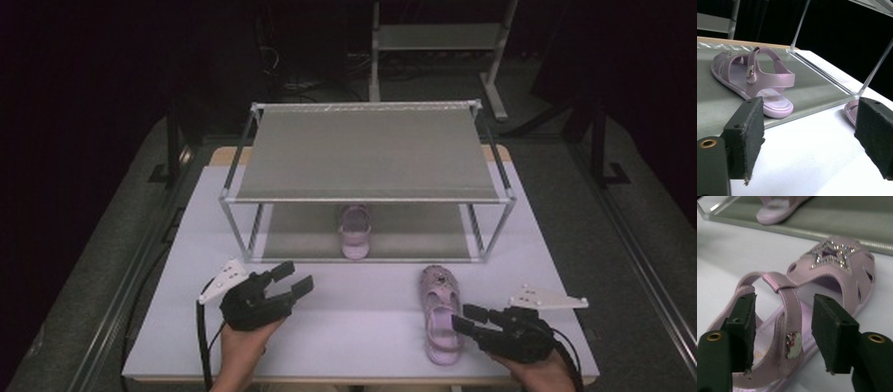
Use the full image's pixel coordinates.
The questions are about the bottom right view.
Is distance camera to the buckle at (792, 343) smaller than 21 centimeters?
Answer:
Yes.
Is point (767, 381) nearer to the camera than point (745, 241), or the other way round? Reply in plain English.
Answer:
The nearer to the camera, of point (745, 241) and point (767, 381), is point (767, 381).
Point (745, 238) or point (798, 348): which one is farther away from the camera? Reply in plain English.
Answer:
Comparing point (745, 238) with point (798, 348), the object at greater depth is point (745, 238).
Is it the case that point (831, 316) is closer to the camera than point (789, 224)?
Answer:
Yes.
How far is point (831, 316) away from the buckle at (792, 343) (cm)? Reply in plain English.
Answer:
As the crow flies, point (831, 316) to the buckle at (792, 343) is 3.0 centimeters.
